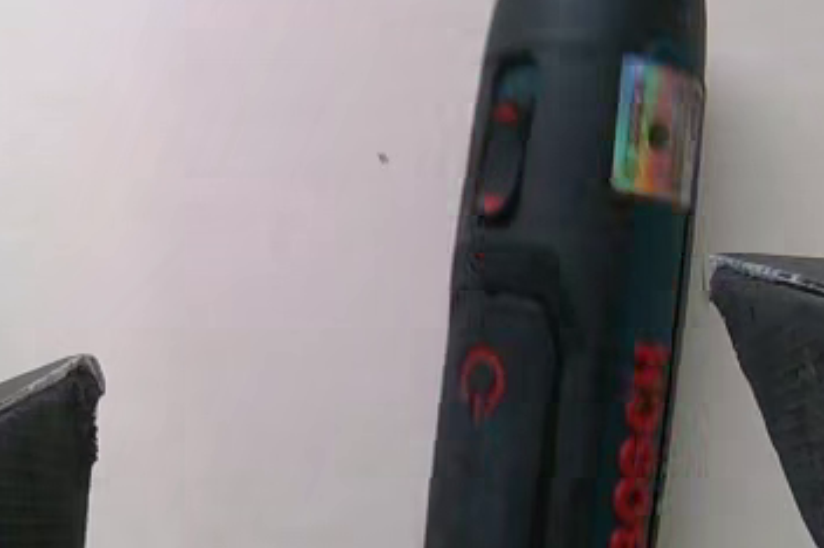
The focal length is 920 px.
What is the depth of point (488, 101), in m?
0.149
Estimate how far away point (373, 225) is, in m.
0.183
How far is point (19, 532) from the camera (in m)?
0.079
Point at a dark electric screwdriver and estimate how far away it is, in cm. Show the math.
Pixel: (577, 197)
Edges: (451, 337), (674, 365)
Span in pixels = √((674 - 451)² + (365 - 337)²) = 225 px
Physical span ≈ 3.5 cm
Distance from the camera = focal length × physical span / span in pixels = 920 × 3.5 / 225 = 14.3 cm
